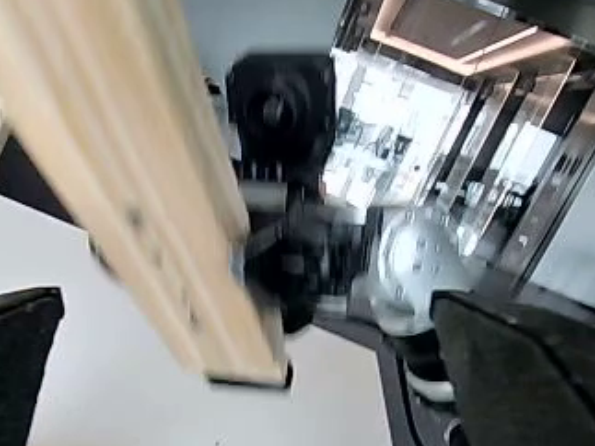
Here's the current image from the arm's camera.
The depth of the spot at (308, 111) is 0.267 meters.
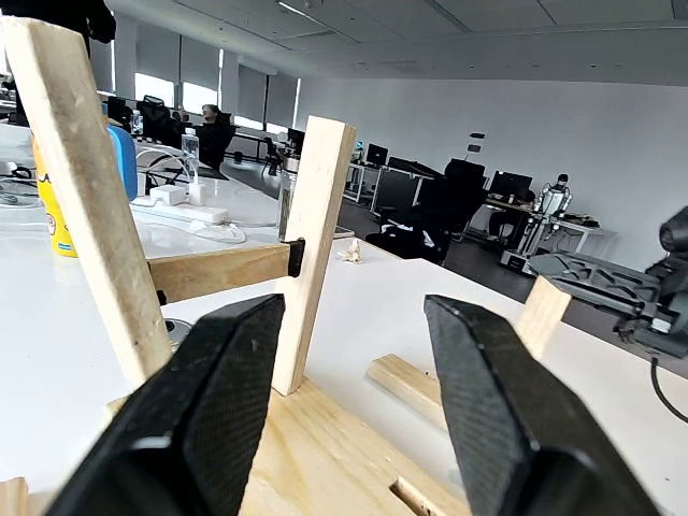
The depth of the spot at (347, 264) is 0.673 meters.
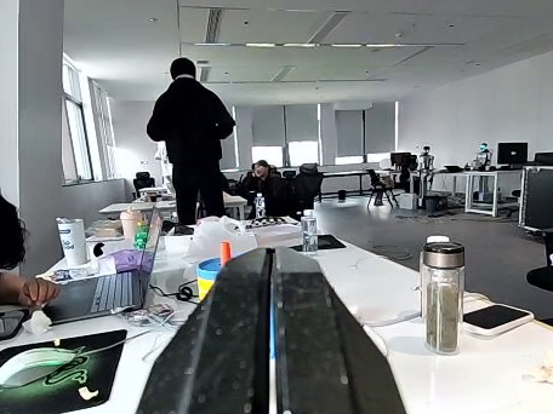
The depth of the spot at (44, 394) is 0.560 meters.
